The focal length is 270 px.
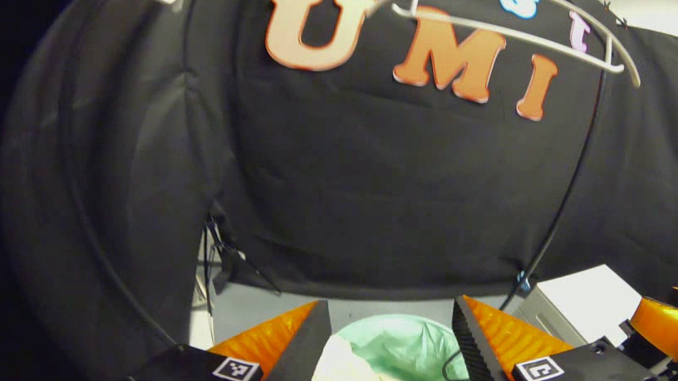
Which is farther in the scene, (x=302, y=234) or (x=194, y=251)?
(x=302, y=234)

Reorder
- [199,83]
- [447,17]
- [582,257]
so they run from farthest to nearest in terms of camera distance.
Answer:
[582,257] > [199,83] > [447,17]

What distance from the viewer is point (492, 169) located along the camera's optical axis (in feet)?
3.001

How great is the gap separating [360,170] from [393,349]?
677mm

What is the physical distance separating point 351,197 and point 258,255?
1.705 ft

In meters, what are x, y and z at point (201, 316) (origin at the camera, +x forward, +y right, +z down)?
(0.929, -0.634, 0.611)

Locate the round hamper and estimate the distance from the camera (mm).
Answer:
[434,358], 536 mm

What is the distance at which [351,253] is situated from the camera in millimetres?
1159

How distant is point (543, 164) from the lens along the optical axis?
89.8cm

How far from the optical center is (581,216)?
2.851 ft

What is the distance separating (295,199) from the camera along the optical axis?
3.367 ft

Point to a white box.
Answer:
[583,300]

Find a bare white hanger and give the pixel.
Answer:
[517,34]

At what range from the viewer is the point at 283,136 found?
2.966 feet

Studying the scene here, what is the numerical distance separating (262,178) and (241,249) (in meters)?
0.365

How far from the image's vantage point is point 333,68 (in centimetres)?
75.8

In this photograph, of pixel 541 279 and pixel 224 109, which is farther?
pixel 541 279

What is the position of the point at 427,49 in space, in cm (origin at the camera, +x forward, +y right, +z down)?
(68.8, 25.4, -50.4)

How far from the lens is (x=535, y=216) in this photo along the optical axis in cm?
104.1

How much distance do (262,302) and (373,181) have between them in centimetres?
82.0
